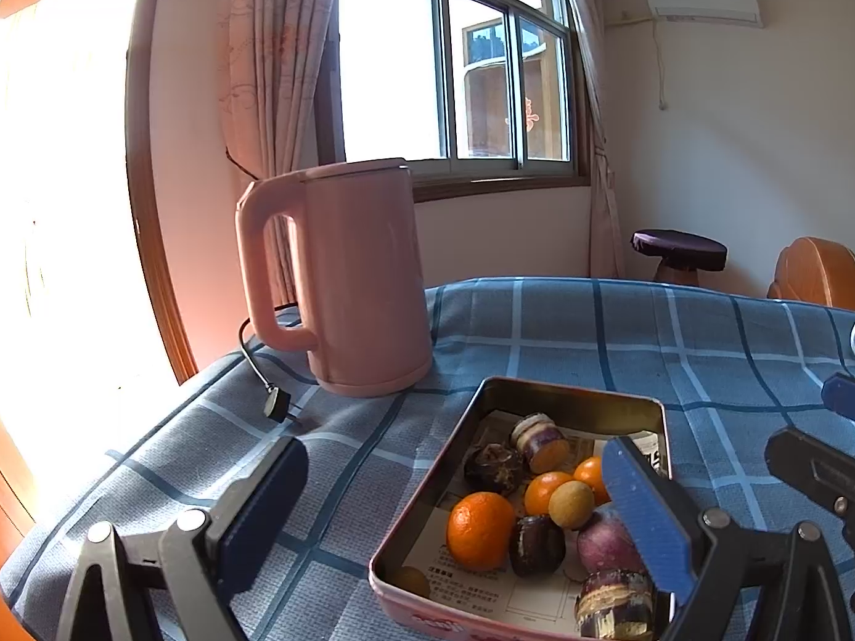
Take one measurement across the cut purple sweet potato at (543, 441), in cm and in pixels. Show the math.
Actual span ≈ 3.4 cm
Opposite edges: (522, 457), (560, 429)
Span in the image = √((560 − 522)² + (457 − 429)²) = 47 px
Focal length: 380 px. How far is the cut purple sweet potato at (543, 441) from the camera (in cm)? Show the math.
Distance = focal length × actual span ÷ span in the image = 380 × 3.4 ÷ 47 = 27.5 cm
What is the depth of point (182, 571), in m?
0.05
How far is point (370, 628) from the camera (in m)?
0.16
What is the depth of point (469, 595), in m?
0.18
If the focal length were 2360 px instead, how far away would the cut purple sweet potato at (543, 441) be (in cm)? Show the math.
Distance = focal length × actual span ÷ span in the image = 2360 × 3.4 ÷ 47 = 170.7 cm
